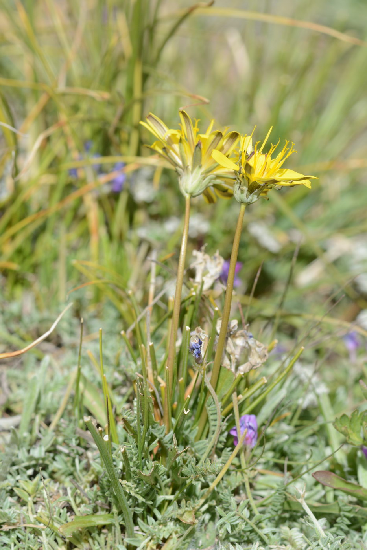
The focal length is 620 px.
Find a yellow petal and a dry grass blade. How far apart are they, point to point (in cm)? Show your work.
Yellow petal: pixel (291, 175), depth ~ 17.9 cm
Dry grass blade: pixel (280, 21), depth ~ 31.2 cm
Difference across the image ~ 10.1 cm
Depth difference = 31.2 - 17.9 = 13.3 cm
Total distance = sqrt(difference across the image**2 + depth difference**2) = sqrt(10.1**2 + 13.3**2) = 16.7 cm
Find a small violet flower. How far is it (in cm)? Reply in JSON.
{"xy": [250, 428], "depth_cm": 21.9}
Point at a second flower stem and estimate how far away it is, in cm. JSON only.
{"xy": [226, 312], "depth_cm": 18.9}
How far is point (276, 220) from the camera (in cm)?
38.8
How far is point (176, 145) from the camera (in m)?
0.200
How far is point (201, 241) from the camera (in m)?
0.349
